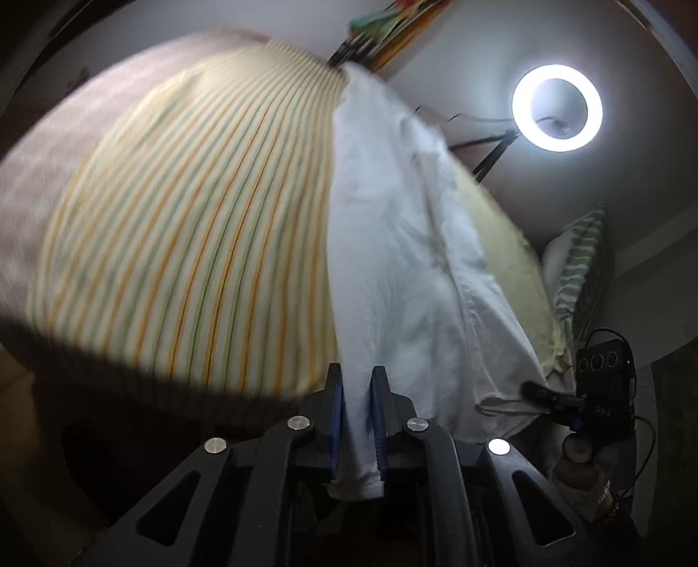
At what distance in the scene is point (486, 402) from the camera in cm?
18.0

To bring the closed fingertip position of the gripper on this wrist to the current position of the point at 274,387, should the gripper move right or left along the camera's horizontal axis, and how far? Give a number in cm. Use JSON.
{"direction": "left", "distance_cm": 3.8}

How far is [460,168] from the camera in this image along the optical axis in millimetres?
559

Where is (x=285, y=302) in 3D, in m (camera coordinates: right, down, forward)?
(-0.036, 0.001, 0.142)

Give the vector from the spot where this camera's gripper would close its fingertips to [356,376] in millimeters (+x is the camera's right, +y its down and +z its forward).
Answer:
(2, -2, -15)

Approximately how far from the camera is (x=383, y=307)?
0.15 metres

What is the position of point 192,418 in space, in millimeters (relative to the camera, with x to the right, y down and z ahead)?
(-85, 62, 112)

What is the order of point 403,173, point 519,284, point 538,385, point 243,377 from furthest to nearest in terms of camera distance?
point 519,284 → point 403,173 → point 538,385 → point 243,377

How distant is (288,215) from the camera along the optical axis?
167 mm

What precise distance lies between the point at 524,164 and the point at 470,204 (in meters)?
0.43

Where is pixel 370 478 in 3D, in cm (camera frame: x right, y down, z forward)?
(0.7, 7.4, 9.4)

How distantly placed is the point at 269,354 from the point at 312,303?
0.131ft

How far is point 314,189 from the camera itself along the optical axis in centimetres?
19.4

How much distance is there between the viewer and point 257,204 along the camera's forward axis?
0.508ft

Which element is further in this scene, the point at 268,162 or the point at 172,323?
the point at 268,162

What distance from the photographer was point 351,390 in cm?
10.9

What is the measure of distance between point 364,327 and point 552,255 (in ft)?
3.49

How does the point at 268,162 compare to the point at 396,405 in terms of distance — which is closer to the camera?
the point at 396,405

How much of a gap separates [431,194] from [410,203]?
0.202 ft

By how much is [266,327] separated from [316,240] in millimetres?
71

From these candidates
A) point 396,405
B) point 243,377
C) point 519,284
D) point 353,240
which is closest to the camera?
point 396,405

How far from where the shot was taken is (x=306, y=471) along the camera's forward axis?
0.202 feet

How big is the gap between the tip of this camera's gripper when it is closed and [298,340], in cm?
3.2

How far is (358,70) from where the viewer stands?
0.34 metres

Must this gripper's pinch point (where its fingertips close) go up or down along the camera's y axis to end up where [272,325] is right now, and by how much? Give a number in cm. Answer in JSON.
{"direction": "up", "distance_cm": 2.2}

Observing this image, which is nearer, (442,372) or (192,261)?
(192,261)

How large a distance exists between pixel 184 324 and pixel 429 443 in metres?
0.11
